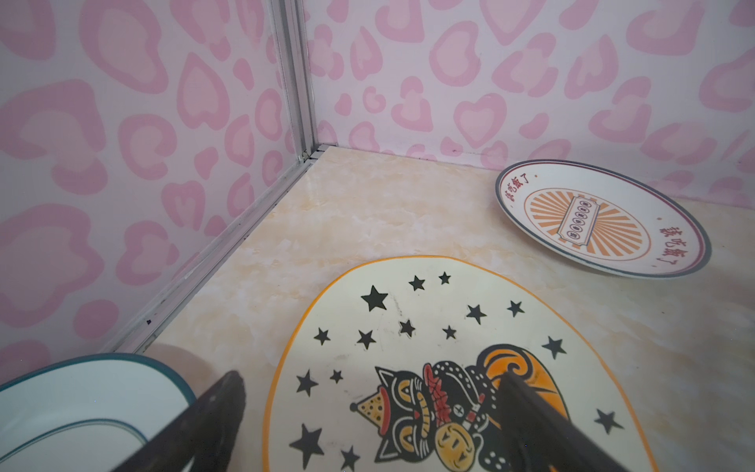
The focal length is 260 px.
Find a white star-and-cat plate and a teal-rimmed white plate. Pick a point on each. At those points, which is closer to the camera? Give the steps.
White star-and-cat plate: pixel (429, 347), depth: about 20.3 cm
Teal-rimmed white plate: pixel (81, 404), depth: about 16.8 cm
Compare the depths: 16.8 < 20.3
Answer: teal-rimmed white plate
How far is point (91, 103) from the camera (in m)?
0.216
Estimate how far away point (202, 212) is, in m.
0.335
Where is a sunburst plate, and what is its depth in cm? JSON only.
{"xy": [601, 220], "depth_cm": 31.1}
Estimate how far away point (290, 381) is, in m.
0.176
